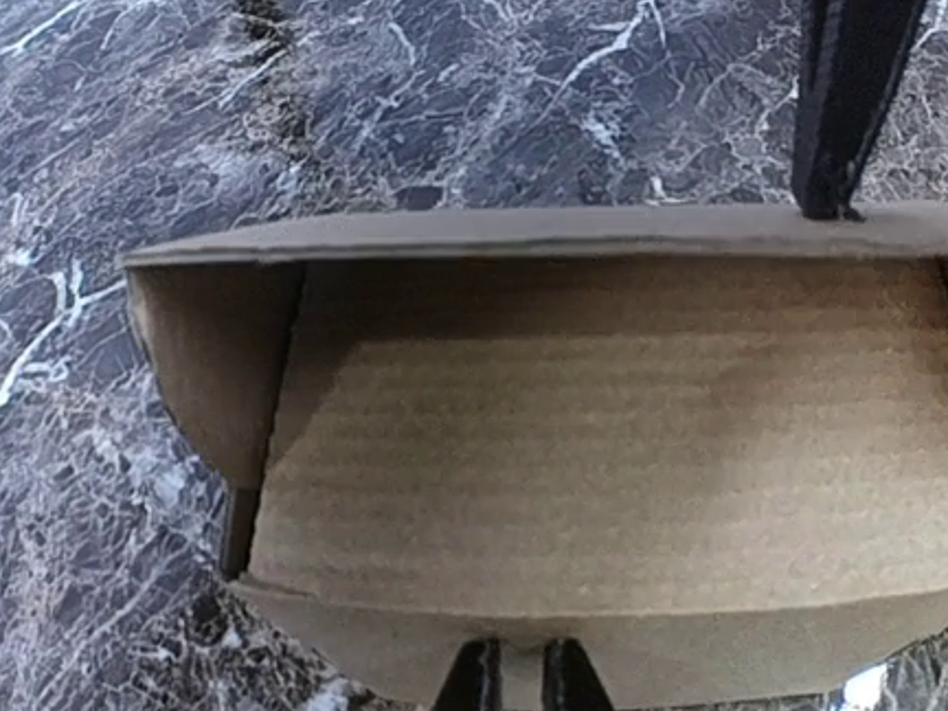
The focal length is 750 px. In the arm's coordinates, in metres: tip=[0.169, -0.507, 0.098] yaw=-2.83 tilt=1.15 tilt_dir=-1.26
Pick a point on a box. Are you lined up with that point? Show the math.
Box: at (709, 444)
Spot straight below the gripper: (530, 672)
Error right in the image ≈ 0.023 m
Error up in the image ≈ 0.024 m
Image right, in the arm's axes = (cos(yaw), sin(yaw)) = (cos(-2.83), sin(-2.83)) = (-0.952, -0.307)
Image up, in the arm's axes = (-sin(yaw), cos(yaw)) = (0.307, -0.952)
Move = error right × image right + error up × image up = 0.023 × (-0.952, -0.307) + 0.024 × (0.307, -0.952) = (-0.015, -0.030) m
Goal = tip + move = (0.169, -0.507) + (-0.015, -0.030) = (0.154, -0.537) m
Distance to move = √((-0.015)² + (-0.030)²) = 0.034 m
Lined up (within 0.02 m)? 0.034 ≥ 0.02, so no
